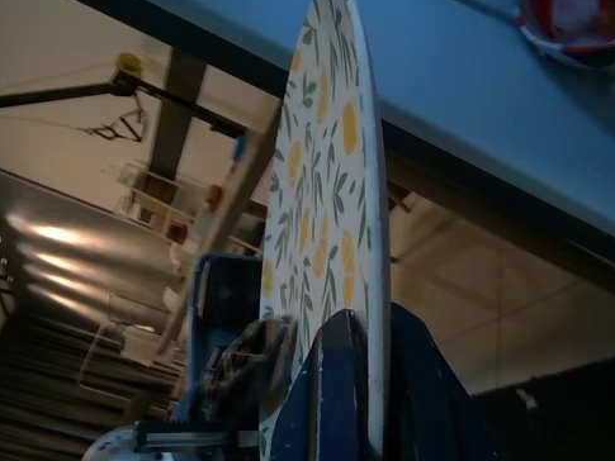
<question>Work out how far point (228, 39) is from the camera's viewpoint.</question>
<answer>About 12.2 inches.</answer>
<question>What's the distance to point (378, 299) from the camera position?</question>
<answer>About 3.2 inches.</answer>
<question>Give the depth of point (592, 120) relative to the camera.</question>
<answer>About 15.5 inches.</answer>
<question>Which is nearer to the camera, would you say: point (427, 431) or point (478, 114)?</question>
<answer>Point (427, 431).</answer>
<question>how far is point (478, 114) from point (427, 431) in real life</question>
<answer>About 12.6 inches.</answer>
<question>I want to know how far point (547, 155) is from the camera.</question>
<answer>About 14.2 inches.</answer>
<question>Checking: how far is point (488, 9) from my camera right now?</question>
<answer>About 15.6 inches.</answer>
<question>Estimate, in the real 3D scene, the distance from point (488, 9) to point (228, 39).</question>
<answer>About 8.6 inches.</answer>
